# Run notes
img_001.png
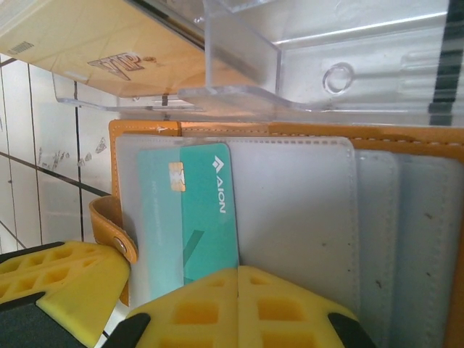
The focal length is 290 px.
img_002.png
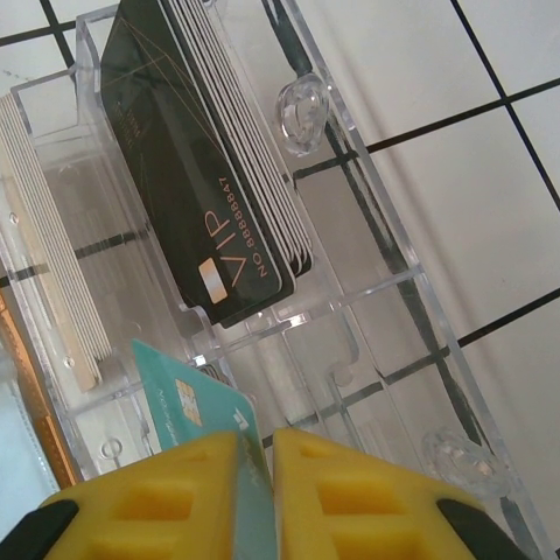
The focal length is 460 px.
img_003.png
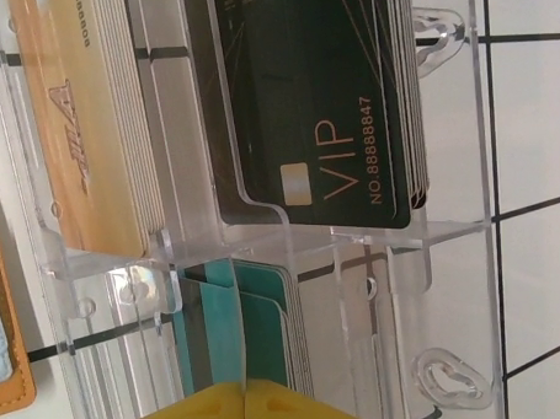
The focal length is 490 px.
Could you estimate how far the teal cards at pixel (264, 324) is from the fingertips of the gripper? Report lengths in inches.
1.3 inches
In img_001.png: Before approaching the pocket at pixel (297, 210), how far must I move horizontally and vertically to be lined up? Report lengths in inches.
0.6 inches right, 1.2 inches up
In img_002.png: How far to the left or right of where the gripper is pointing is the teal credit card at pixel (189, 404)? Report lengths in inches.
0.6 inches left
